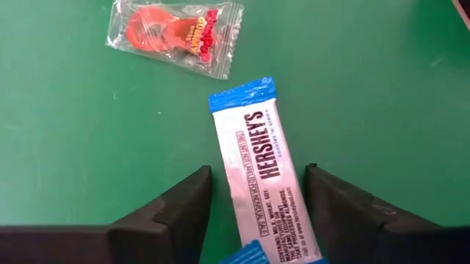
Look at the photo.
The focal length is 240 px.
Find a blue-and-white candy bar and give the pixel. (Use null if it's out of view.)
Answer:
264,172
